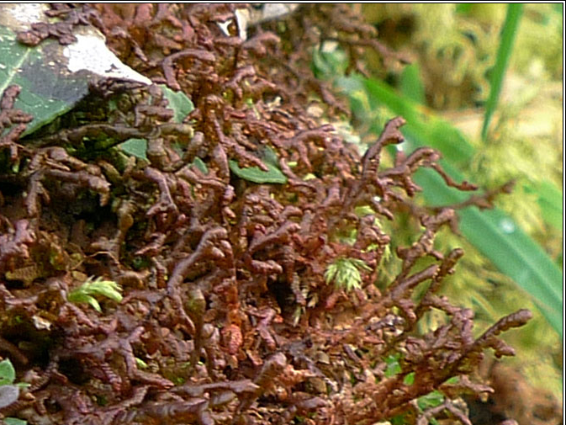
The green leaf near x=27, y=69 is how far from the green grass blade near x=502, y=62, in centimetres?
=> approx. 6.7 centimetres
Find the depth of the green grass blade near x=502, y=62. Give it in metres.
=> approx. 0.146 metres
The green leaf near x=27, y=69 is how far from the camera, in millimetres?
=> approx. 106 millimetres
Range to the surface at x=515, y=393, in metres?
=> approx. 0.144 metres
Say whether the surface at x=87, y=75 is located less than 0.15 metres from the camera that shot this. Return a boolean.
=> true
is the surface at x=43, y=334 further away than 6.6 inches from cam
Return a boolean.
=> false
